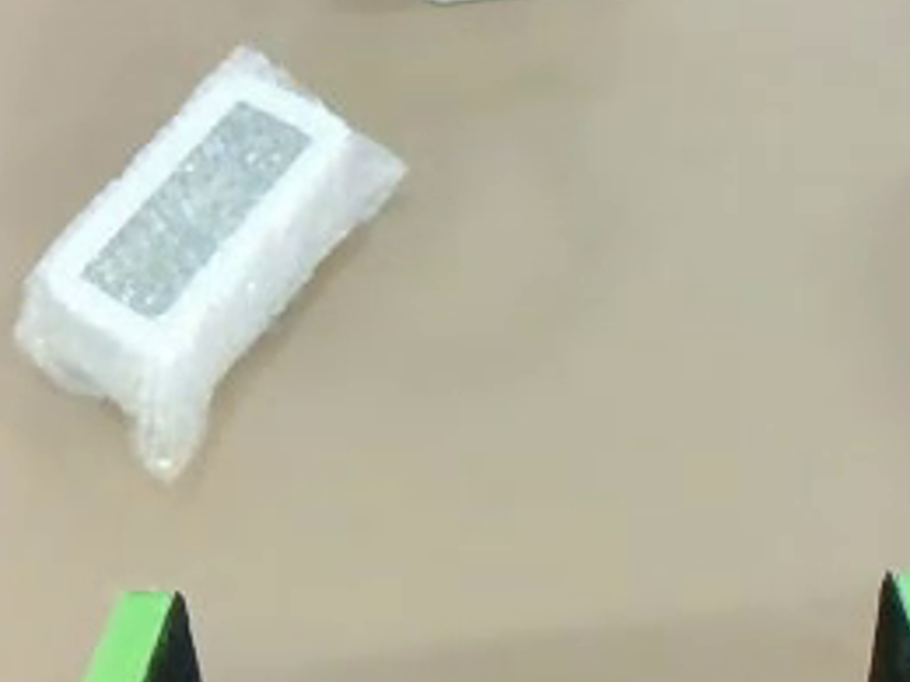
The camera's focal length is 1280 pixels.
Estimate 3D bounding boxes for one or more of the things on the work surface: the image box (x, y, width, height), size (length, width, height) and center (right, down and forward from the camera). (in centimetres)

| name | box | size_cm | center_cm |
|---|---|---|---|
| bubble-wrapped white box | [18, 49, 384, 430] | [16.9, 8.9, 5.7] | [-10.3, -3.1, 52.8] |

